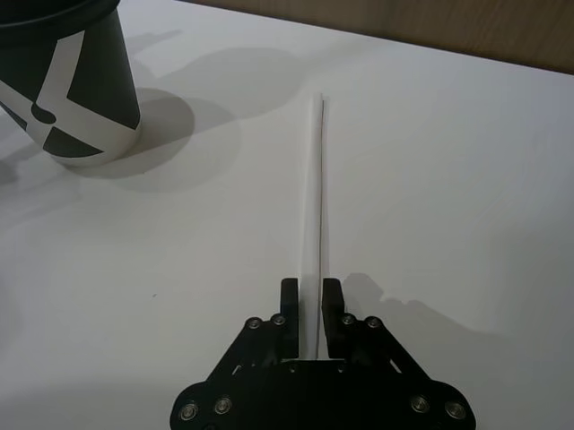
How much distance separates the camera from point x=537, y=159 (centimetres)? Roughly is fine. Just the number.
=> 25
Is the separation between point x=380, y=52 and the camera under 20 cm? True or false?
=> False
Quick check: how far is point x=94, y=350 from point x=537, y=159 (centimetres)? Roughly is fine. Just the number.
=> 30
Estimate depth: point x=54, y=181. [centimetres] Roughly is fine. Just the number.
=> 22
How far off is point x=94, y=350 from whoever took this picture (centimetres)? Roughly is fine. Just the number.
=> 16
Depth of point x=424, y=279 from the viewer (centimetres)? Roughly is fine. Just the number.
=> 19
